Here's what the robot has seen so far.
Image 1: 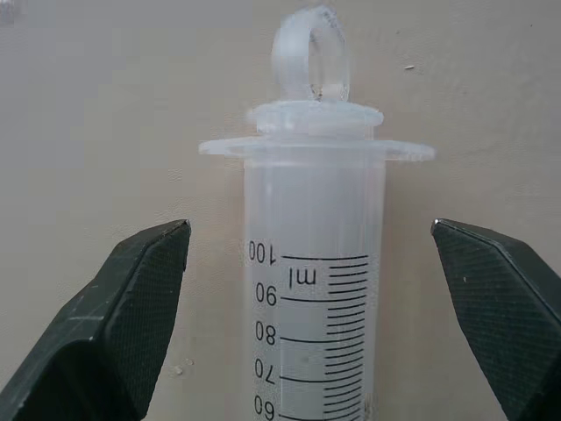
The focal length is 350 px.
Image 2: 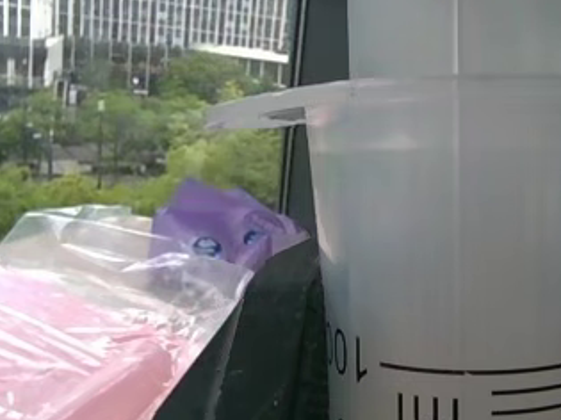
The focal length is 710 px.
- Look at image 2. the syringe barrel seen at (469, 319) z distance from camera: 71 millimeters.
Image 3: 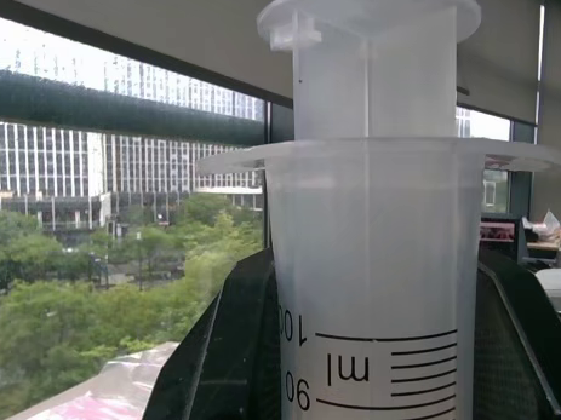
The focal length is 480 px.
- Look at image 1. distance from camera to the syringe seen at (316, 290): 82 millimeters.
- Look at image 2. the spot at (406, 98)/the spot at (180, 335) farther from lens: The spot at (180, 335).
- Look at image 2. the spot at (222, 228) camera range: 523 millimeters.
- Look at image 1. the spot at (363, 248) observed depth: 85 millimeters.
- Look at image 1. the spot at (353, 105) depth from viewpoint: 85 millimeters.
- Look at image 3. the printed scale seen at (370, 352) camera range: 71 millimeters.
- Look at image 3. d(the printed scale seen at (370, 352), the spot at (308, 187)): 27 millimeters.
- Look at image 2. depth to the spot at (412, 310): 73 millimeters.
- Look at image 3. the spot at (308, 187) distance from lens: 75 millimeters.
